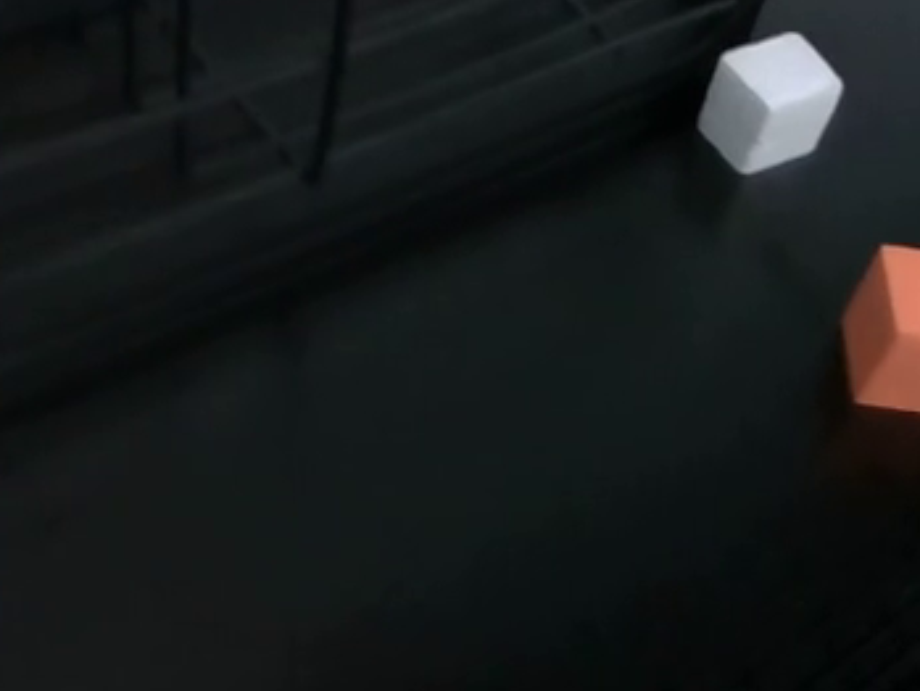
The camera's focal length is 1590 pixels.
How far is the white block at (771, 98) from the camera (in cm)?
54.5
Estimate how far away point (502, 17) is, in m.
0.558
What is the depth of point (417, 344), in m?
0.459
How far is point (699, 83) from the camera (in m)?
0.568
